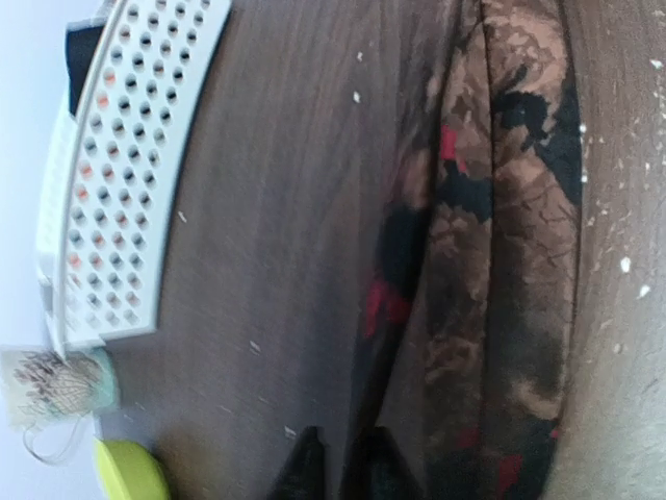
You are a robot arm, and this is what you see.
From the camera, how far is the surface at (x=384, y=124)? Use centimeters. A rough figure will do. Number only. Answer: 13
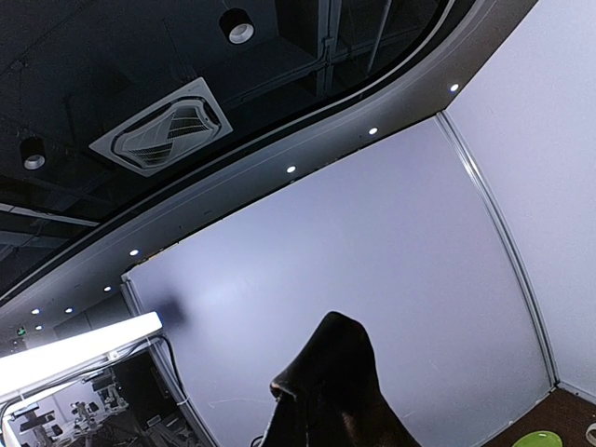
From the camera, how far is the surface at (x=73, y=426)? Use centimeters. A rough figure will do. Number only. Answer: 231
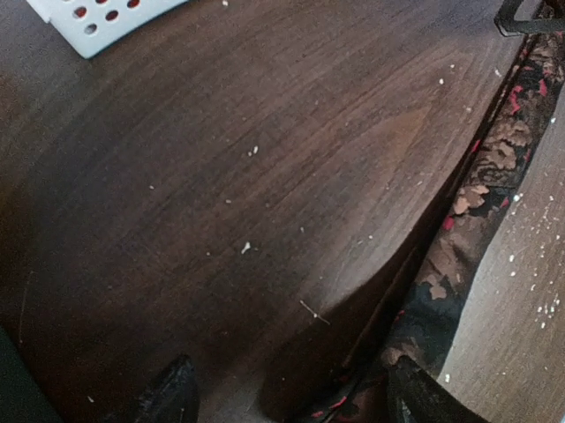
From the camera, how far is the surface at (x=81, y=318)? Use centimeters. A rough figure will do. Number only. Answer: 12
